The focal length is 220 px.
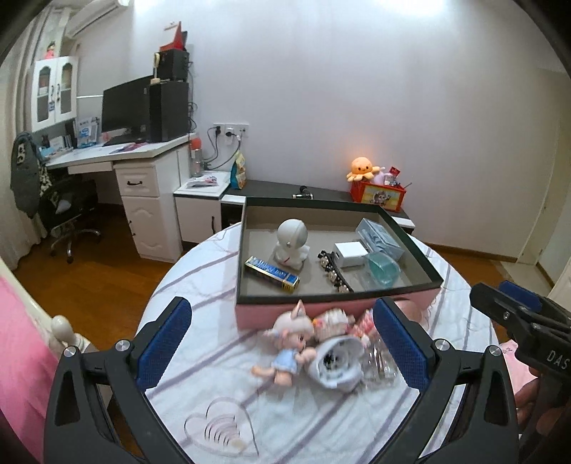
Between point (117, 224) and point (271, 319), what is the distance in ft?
6.49

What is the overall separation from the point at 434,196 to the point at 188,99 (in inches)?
76.05

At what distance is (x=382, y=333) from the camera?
93mm

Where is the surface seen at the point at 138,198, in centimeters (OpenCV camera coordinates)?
(-79.3, -20.4, 103.5)

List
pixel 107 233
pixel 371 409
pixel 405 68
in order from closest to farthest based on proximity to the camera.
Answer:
pixel 371 409, pixel 405 68, pixel 107 233

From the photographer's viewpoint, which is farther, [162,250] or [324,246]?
[162,250]

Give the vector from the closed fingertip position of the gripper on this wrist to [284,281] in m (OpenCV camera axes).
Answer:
(0.006, 0.027, 0.154)

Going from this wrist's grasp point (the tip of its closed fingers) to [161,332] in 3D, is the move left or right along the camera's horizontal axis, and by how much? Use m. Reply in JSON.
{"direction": "left", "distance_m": 0.048}

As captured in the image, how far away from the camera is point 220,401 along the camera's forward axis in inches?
6.27

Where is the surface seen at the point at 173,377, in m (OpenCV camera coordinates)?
(-0.108, 0.145, 0.169)

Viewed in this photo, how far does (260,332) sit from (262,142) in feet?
4.39

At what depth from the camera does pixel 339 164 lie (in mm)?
1391

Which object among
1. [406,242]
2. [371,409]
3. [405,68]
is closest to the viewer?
[371,409]

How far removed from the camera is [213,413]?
14.6cm

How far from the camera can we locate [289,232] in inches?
11.87

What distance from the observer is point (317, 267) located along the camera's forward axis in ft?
1.10

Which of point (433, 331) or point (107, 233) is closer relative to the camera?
point (433, 331)

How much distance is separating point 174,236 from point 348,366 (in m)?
1.32

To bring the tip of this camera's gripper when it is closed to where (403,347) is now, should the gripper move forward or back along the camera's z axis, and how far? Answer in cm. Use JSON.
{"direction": "back", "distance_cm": 5.9}

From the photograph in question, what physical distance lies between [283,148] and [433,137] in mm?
1095

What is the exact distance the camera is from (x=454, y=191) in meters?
1.36

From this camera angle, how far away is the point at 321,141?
1.32 m

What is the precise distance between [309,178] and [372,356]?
1.37m

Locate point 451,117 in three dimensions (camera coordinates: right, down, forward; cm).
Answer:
(124.4, -85.3, 106.4)

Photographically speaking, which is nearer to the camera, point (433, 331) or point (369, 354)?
point (369, 354)

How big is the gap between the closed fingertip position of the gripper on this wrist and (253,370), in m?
0.10

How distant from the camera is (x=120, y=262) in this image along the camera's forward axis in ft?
3.97
